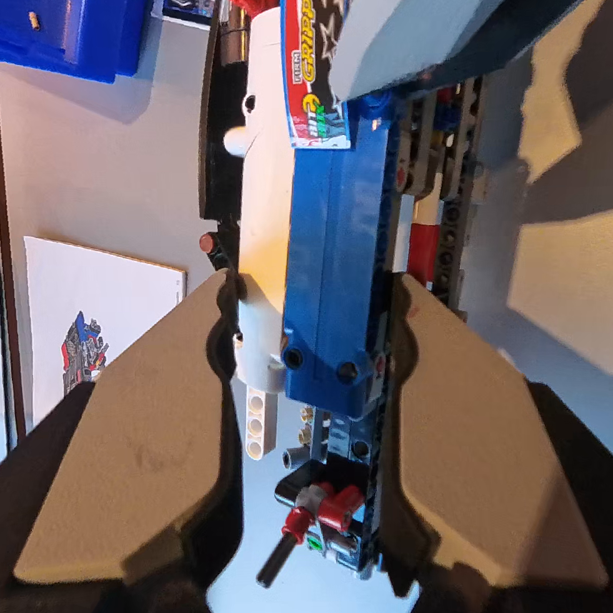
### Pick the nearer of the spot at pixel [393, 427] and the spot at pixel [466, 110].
the spot at pixel [393, 427]

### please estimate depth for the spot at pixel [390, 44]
roughly 8.9 centimeters

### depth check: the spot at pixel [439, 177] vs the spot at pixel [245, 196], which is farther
the spot at pixel [439, 177]

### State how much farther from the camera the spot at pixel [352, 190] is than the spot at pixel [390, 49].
roughly 2.7 centimeters

